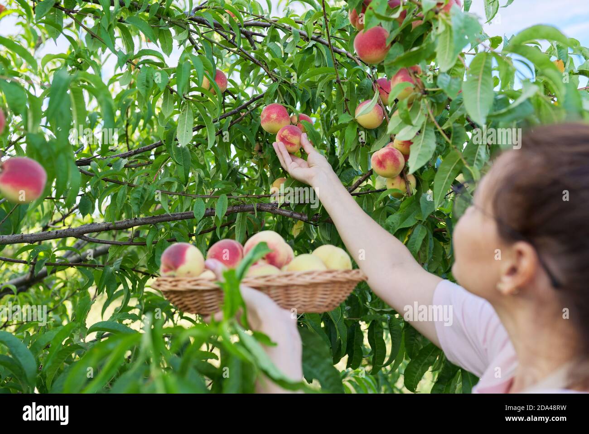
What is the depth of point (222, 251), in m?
0.967
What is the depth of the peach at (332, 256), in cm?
97.3
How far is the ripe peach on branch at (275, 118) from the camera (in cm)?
168.7
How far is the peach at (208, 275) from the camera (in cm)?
81.6
